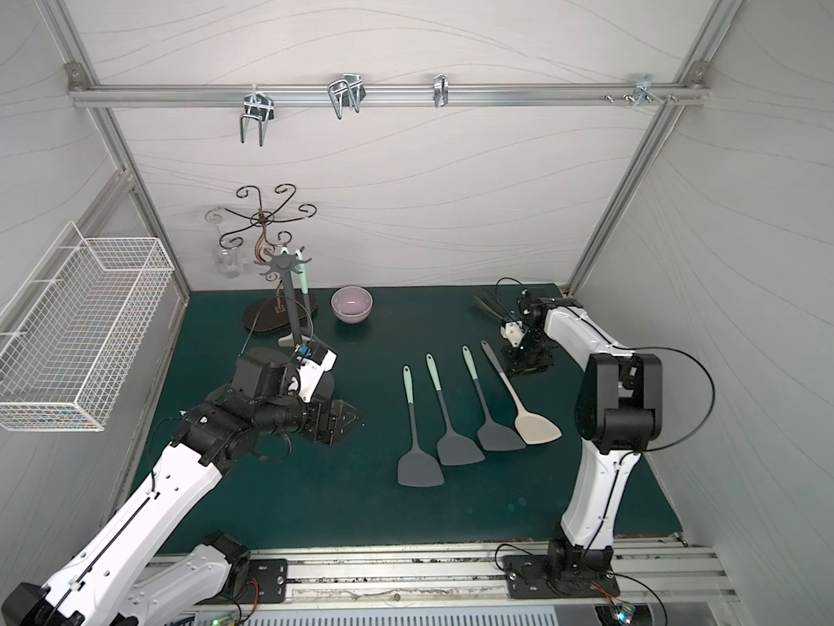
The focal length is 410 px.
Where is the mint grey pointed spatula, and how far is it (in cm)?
(300, 268), 75.7 cm
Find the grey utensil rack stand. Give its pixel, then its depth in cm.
(287, 265), 71.9 cm
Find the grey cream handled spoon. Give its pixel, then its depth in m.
(524, 422), 0.957 m
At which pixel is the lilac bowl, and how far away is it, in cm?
(351, 304), 114.9 cm
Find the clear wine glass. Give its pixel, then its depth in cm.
(227, 258), 101.3 cm
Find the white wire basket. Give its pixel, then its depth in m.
(54, 354), 0.692 m
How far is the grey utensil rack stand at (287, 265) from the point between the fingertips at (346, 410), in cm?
27.6
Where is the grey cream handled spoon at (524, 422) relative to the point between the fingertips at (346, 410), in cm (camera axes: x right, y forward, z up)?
40.8, 24.6, -7.6
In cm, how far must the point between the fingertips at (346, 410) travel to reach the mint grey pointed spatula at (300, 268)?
27.4
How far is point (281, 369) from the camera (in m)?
0.559
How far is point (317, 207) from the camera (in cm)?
94.3
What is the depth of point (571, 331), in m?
0.677
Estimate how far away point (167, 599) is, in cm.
51.3
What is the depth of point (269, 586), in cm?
73.9
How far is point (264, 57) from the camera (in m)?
0.788
